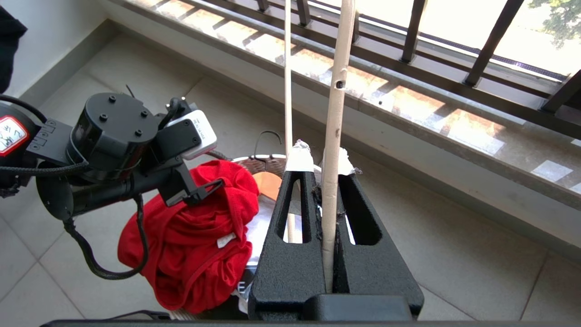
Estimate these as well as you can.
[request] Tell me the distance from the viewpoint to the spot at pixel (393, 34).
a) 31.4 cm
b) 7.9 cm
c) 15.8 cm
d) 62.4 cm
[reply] d
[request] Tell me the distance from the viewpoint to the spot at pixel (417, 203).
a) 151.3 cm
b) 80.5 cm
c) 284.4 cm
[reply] b
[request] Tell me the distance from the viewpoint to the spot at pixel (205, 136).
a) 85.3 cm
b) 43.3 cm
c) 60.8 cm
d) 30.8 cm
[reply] d
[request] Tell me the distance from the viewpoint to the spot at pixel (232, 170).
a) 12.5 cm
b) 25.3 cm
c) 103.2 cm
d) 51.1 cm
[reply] d
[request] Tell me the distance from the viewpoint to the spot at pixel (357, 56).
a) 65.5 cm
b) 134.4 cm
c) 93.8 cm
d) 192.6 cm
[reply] a
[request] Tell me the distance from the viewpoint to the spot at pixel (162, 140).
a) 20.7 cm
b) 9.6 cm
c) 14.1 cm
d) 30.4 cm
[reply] d
